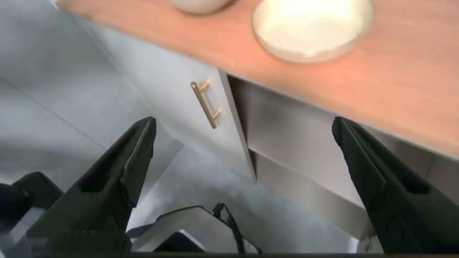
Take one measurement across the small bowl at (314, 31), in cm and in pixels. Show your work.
True size ≈ 14.0 cm
Opposite edges: (253, 31), (367, 31)
Size in pixels = 367 - 253 = 114 px
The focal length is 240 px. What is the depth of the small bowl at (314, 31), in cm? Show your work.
Distance from the camera = focal length · true size / size in pixels = 240 · 14.0 / 114 = 29.5 cm
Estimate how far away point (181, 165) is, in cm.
112.9
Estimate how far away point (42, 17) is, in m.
0.508
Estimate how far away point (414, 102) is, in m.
0.252
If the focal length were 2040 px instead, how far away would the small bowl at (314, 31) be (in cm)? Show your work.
Distance from the camera = focal length · true size / size in pixels = 2040 · 14.0 / 114 = 250.5 cm
